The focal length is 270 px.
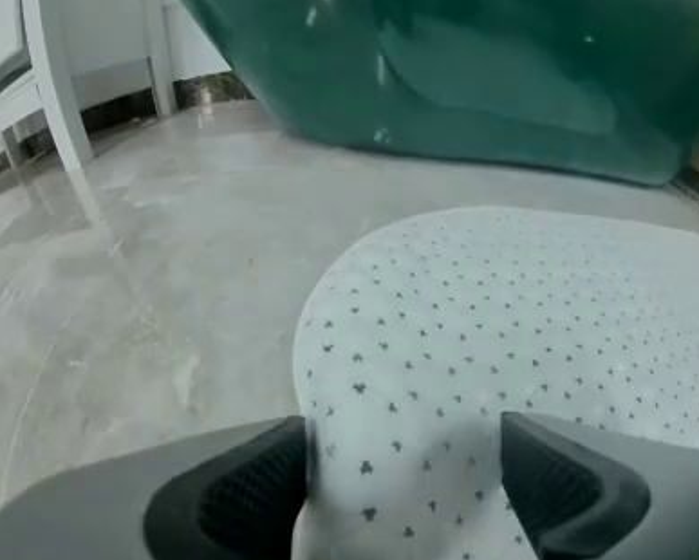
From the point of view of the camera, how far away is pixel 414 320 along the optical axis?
0.141 m

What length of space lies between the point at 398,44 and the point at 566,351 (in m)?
0.300

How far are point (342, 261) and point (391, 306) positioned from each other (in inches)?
1.97

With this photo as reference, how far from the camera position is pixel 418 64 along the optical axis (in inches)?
9.00

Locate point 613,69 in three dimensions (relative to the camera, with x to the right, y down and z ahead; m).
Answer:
(0.288, -0.255, 0.176)

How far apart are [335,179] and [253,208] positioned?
9.1cm

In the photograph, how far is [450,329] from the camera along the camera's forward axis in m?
0.136

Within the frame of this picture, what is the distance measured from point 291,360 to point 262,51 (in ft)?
1.090

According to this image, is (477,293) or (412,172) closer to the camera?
(477,293)

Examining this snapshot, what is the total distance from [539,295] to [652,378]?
92 millimetres

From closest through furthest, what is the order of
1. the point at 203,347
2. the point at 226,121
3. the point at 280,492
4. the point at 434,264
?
the point at 280,492, the point at 203,347, the point at 434,264, the point at 226,121

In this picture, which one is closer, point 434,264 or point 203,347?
point 203,347

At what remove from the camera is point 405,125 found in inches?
11.38

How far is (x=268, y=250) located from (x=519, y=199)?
0.259 meters

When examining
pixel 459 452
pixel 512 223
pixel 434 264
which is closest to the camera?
pixel 459 452

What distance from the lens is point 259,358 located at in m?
0.140

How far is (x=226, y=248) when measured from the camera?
8.24 inches

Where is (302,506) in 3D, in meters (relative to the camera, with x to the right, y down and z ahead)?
(-0.021, 0.083, 0.085)

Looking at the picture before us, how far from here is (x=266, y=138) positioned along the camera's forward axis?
0.411 metres

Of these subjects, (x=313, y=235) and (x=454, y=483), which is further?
(x=313, y=235)

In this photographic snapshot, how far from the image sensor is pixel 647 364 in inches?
4.01

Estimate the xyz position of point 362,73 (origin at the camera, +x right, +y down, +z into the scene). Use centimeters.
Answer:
(0.5, -22.0, 25.3)

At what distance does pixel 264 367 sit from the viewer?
13.6cm
